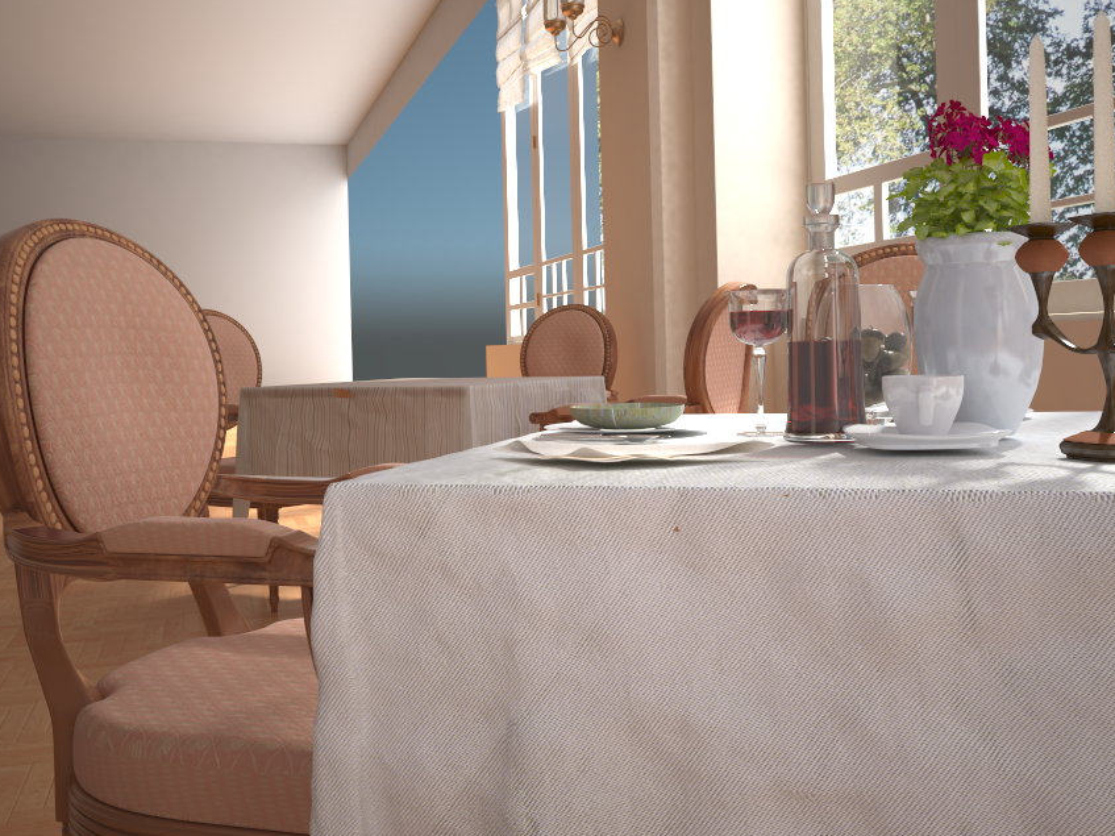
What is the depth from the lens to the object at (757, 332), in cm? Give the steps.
Opposite edges: (756, 289), (756, 436)
Actual size parallel to the image plane: about 13.7 cm
Size in pixels = 436 - 289 = 147 px
Focal length: about 1170 px
Distance = focal length * actual size / size in pixels = 1170 * 13.7 / 147 = 109.0 cm
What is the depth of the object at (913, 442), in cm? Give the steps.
Opposite edges: (846, 434), (1009, 431)
Actual size parallel to the image plane: about 13.0 cm
Size in pixels = sqrt((1009 - 846)^2 + (434 - 431)^2) = 163 px
Distance = focal length * actual size / size in pixels = 1170 * 13.0 / 163 = 93.3 cm
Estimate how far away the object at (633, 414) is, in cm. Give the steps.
Opposite edges: (570, 413), (682, 413)
Actual size parallel to the image plane: about 11.4 cm
Size in pixels = 682 - 570 = 112 px
Distance = focal length * actual size / size in pixels = 1170 * 11.4 / 112 = 119.1 cm
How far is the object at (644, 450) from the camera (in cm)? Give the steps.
Opposite edges: (509, 447), (775, 447)
Actual size parallel to the image plane: about 20.3 cm
Size in pixels = 775 - 509 = 266 px
Distance = focal length * actual size / size in pixels = 1170 * 20.3 / 266 = 89.3 cm
